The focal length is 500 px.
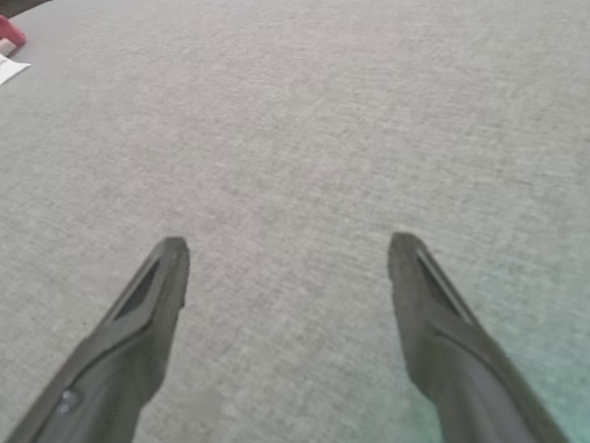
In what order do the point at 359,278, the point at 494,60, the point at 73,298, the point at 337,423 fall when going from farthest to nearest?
the point at 494,60
the point at 73,298
the point at 359,278
the point at 337,423

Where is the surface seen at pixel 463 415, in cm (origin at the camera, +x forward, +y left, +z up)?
(7.0, -2.3, -2.7)

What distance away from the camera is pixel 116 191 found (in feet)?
0.567

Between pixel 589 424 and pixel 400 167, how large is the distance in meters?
0.080

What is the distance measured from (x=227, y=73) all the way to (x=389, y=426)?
16.9 centimetres

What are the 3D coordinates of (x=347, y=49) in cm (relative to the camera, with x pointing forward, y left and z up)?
(21.1, -2.2, 7.3)

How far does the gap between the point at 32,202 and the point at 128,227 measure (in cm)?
5.2

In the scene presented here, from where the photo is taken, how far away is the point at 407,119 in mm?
161

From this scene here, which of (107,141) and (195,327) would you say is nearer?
(195,327)

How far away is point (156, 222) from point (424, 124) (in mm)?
90

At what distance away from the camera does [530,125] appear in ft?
0.476

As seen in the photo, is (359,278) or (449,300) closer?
(449,300)

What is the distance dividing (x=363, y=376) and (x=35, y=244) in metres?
0.120

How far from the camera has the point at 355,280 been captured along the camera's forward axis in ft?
0.396

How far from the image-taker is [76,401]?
0.230ft

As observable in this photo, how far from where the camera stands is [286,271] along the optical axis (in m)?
0.128

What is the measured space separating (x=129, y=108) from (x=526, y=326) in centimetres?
18.0

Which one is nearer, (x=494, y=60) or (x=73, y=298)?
(x=73, y=298)

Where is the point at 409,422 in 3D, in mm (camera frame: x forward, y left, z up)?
(95, -22, -38)

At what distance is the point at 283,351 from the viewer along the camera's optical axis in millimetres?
112

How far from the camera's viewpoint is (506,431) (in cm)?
6.4

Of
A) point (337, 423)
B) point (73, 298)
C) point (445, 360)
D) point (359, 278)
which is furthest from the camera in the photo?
point (73, 298)

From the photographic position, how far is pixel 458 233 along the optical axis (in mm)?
123
